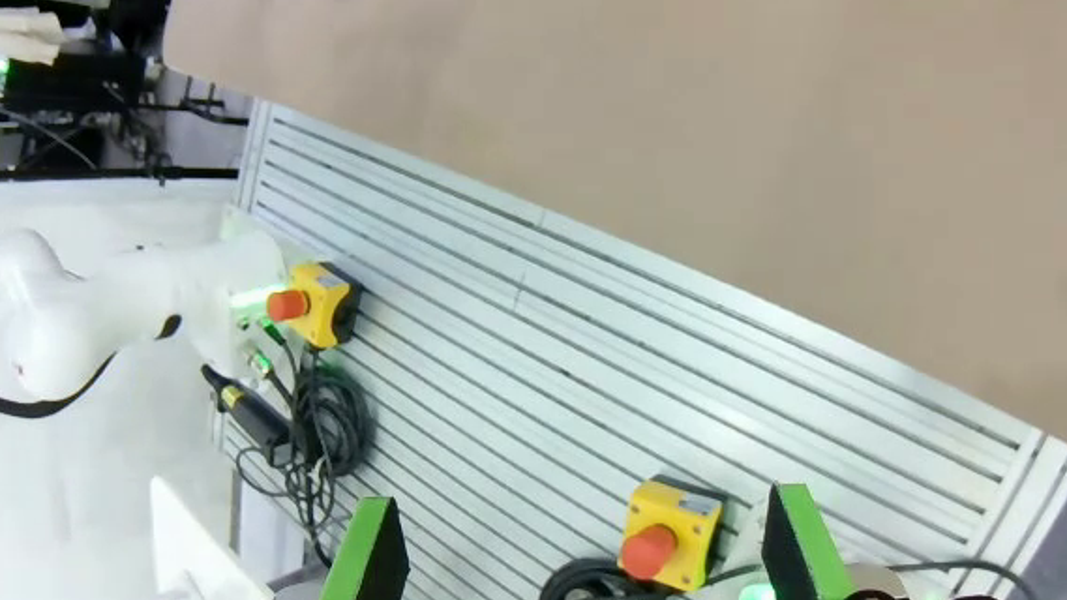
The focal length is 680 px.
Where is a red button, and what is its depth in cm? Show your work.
Position in the image: (646, 552)
Edge pixels: (628, 574), (665, 526)
Size in pixels = √((665 - 628)² + (574 - 526)²) = 61 px
Physical size ≈ 4.9 cm
Depth = focal length × physical size / size in pixels = 680 × 4.9 / 61 = 54.6 cm
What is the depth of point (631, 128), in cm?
43.9
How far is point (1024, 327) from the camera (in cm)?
32.7
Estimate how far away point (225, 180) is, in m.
1.105
